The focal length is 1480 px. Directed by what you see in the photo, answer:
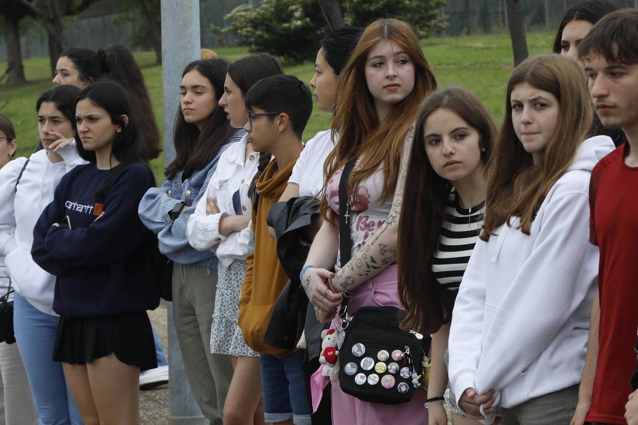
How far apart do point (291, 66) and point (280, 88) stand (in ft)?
93.8

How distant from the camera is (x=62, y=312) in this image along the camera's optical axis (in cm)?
673

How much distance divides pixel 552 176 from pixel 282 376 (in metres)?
2.04

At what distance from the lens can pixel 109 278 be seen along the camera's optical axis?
6725mm

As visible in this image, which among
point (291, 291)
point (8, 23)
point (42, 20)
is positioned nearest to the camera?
point (291, 291)

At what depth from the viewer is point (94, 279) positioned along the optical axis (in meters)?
6.71

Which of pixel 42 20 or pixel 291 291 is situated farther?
pixel 42 20

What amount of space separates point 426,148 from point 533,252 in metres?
0.71

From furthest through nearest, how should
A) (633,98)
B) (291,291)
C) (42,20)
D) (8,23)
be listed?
1. (8,23)
2. (42,20)
3. (291,291)
4. (633,98)

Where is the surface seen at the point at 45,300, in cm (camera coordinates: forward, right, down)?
(698, -129, 41)

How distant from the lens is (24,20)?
53869 millimetres

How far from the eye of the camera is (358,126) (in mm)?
5502

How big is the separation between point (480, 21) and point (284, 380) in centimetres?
4075

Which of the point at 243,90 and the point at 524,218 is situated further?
the point at 243,90

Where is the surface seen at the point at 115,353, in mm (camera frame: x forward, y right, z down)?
(6684, -923, 637)

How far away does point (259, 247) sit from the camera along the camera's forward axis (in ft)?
19.9

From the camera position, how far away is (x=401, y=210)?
16.2 feet

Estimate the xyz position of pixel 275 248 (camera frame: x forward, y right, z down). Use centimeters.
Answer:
(592, -17, 14)

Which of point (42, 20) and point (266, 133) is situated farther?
point (42, 20)

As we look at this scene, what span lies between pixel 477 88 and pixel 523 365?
1974 centimetres

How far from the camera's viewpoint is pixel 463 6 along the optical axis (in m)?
47.3

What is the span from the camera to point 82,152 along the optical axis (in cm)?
723

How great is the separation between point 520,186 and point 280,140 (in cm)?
186
